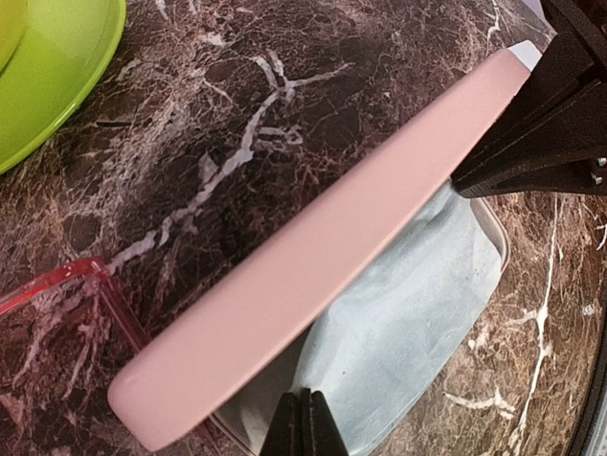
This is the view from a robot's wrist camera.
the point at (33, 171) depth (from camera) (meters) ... 0.108
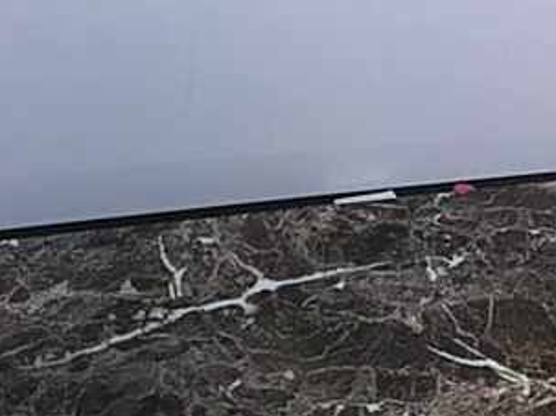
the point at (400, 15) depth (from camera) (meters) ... 0.494
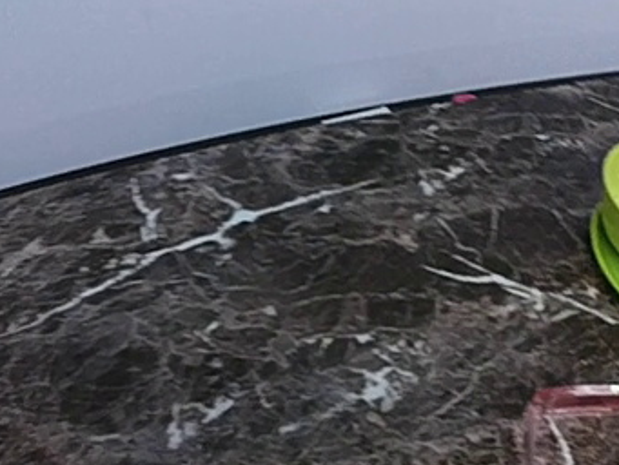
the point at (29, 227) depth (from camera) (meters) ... 0.444
